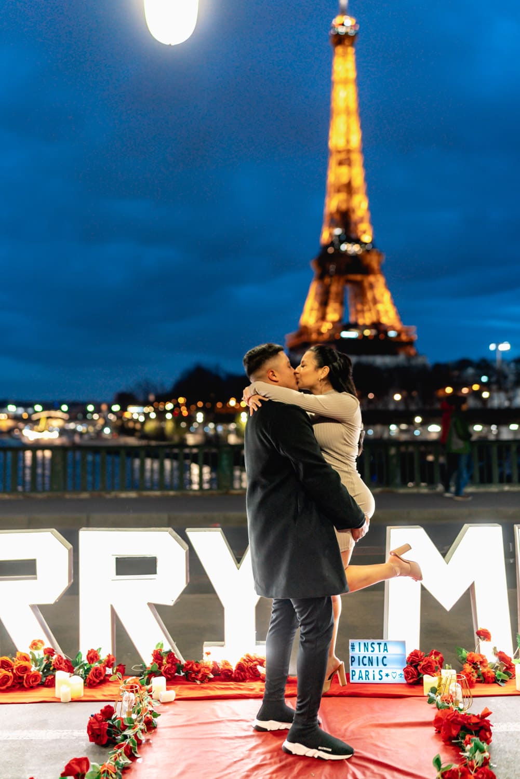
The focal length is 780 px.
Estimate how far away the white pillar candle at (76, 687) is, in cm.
453.9
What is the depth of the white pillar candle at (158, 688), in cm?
446.9
